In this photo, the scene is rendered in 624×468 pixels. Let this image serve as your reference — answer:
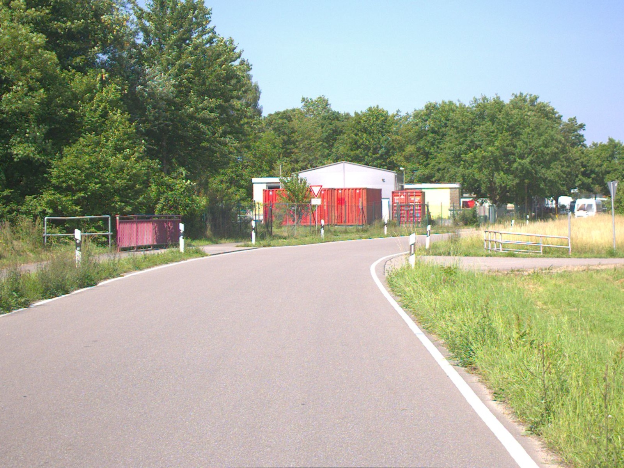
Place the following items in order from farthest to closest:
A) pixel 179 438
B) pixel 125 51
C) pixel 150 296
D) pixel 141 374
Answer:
pixel 125 51 → pixel 150 296 → pixel 141 374 → pixel 179 438

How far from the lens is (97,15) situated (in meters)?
55.3

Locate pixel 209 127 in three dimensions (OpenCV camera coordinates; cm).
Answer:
(-470, -484, 6142)

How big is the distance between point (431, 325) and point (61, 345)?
5.18 metres

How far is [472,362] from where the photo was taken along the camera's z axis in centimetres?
1293

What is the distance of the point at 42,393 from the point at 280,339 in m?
4.96

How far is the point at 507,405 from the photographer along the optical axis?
10506 millimetres

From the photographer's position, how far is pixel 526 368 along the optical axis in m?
11.3

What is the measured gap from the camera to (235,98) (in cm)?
6306

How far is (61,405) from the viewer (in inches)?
404

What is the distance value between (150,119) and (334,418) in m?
49.4

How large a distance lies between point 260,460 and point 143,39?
52758 mm

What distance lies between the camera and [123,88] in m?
50.0

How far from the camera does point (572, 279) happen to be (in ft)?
104

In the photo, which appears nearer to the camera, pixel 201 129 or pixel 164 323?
pixel 164 323

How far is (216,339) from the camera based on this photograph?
1543 centimetres

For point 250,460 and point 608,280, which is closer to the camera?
point 250,460

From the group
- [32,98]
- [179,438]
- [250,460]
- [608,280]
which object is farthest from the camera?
[32,98]

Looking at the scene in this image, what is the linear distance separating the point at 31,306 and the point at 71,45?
3931cm

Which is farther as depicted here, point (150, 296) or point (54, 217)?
point (54, 217)

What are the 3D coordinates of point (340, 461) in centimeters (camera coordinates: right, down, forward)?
(17, 136, 802)

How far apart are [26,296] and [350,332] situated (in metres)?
6.85

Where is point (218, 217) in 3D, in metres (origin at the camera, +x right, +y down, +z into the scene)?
(-4.66, -0.80, 66.77)
